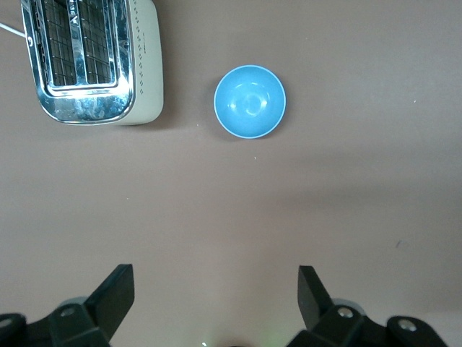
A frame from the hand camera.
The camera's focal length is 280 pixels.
<question>If I flick the toaster sideways toward whichever left-or-right border of the image is closest, does it go right or left?</question>
<answer>left</answer>
<question>A hand reaching in from which edge of the photo is less likely to knock the toaster, left or right?</question>
<answer>right</answer>
